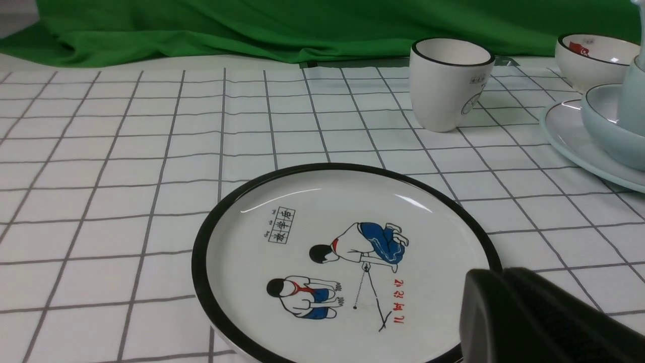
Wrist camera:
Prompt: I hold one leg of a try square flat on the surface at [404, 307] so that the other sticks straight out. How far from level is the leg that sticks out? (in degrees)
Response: 88

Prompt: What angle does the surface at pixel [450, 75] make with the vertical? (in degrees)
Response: 8

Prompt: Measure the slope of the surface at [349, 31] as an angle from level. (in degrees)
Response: 89

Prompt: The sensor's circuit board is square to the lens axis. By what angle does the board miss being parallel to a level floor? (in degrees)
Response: 55

